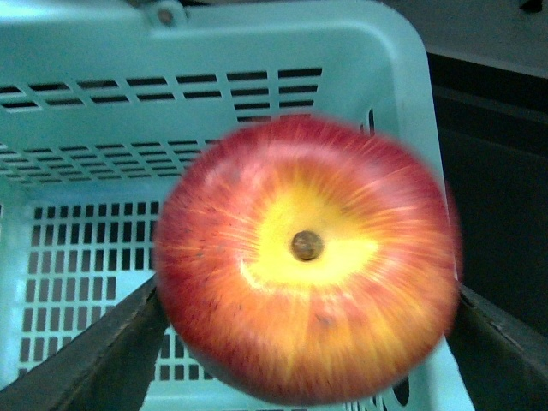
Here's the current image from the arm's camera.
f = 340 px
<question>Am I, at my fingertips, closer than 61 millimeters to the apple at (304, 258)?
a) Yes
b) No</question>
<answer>a</answer>
